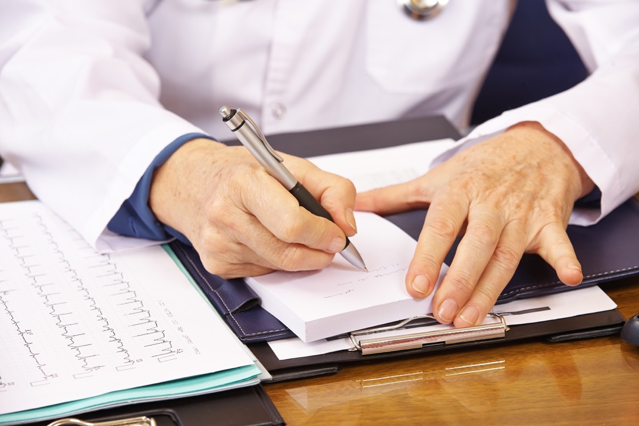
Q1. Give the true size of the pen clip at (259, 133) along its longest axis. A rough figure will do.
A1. 4 cm, roughly.

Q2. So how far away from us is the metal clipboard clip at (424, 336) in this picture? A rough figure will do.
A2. 58 cm from the camera.

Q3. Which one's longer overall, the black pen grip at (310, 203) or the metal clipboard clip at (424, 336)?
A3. The metal clipboard clip, by longest dimension.

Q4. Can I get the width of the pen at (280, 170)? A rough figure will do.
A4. About 1 cm across.

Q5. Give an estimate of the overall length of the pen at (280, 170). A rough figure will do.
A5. Best guess, 13 cm.

